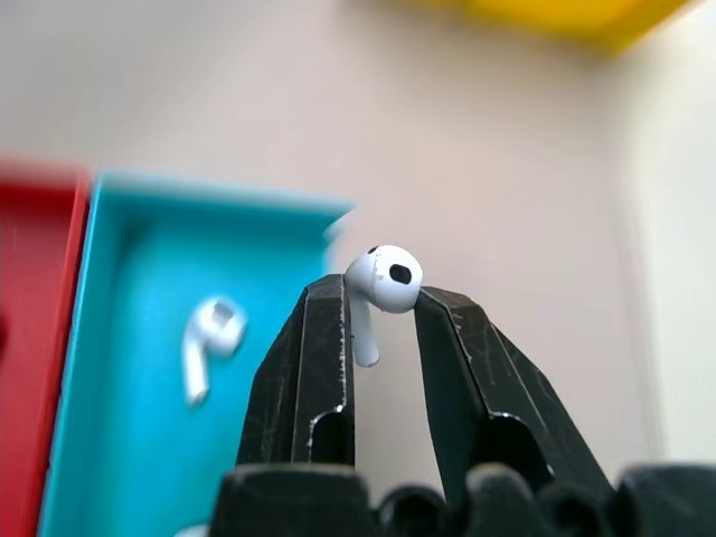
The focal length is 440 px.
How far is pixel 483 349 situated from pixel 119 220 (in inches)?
4.65

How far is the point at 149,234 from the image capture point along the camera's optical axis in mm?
146

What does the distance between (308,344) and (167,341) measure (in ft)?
0.287

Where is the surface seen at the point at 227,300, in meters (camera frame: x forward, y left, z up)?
(0.147, 0.041, -0.011)

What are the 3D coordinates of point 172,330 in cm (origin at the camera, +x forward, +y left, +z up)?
(14.1, 5.7, -2.0)

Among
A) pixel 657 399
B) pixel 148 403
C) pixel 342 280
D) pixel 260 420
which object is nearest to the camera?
pixel 260 420

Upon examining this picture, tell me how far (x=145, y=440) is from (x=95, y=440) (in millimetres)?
13

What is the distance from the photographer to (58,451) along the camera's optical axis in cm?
10.8

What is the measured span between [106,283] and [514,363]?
0.118 m

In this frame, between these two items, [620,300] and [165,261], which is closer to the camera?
[165,261]

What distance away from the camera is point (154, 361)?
0.137m

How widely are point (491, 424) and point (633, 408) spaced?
5.76 inches

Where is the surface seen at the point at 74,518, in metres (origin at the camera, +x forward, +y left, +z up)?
(0.115, 0.073, -0.066)

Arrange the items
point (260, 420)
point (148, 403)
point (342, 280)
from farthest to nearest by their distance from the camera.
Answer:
point (148, 403) → point (342, 280) → point (260, 420)

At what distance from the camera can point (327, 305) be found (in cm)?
8.0

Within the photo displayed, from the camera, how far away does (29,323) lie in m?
0.129

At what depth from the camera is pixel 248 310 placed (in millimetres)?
148

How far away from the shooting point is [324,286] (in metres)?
0.089

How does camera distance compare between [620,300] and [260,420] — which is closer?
[260,420]

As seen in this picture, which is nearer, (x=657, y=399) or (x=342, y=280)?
(x=342, y=280)

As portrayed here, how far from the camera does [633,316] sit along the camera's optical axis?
186mm

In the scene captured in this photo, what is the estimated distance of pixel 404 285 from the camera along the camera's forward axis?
0.094m

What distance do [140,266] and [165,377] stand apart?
0.036 meters
